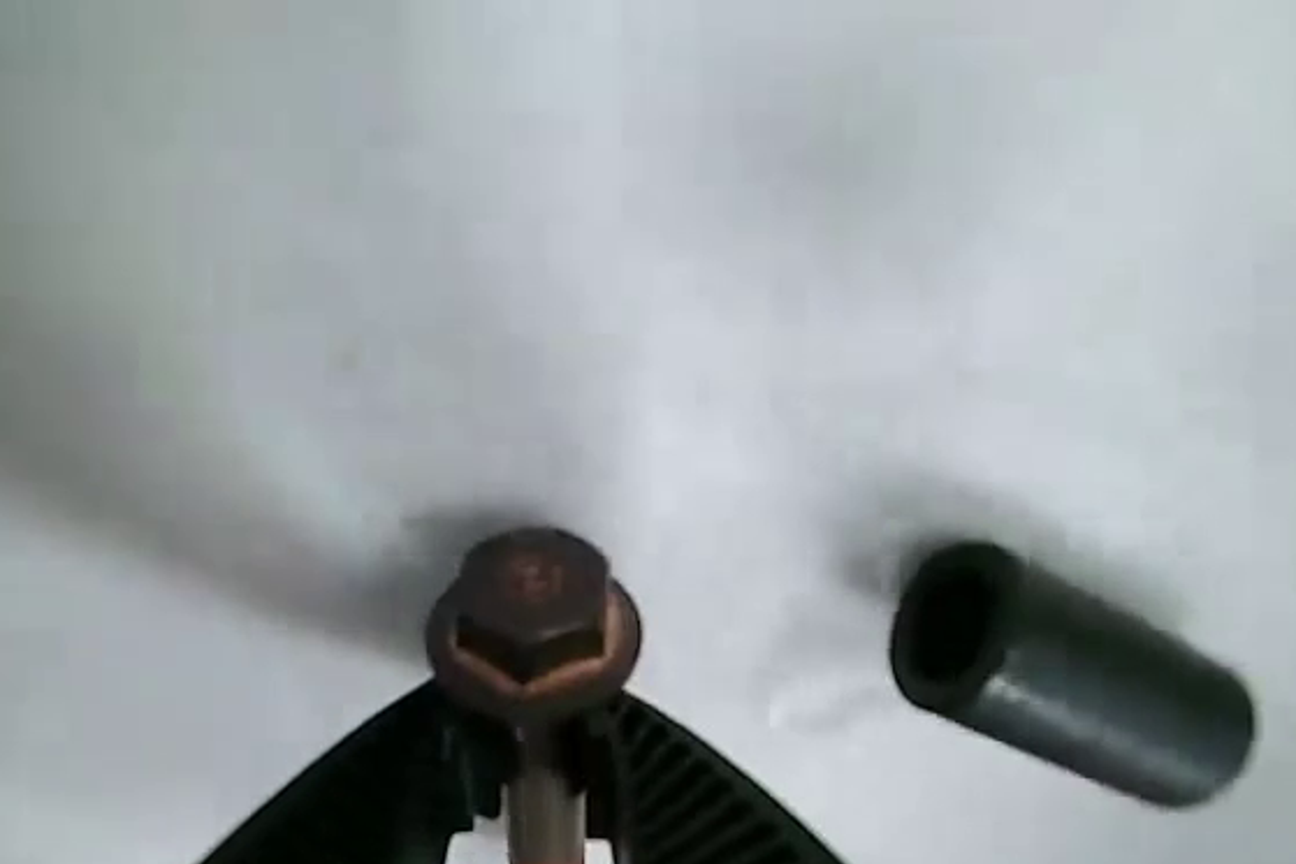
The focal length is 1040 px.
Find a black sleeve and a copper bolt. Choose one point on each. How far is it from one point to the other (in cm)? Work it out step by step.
Black sleeve: at (1072, 679), depth ≈ 12.5 cm
Copper bolt: at (534, 638), depth ≈ 11.0 cm
Gap across the image ≈ 6.4 cm
Depth gap = 12.5 - 11.0 = 1.5 cm
Straight-line distance = √(gap across the image² + depth gap²) = √(6.4² + 1.5²) = 6.6 cm
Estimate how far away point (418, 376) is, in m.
0.110
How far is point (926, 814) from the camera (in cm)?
16.7
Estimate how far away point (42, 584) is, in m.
0.133
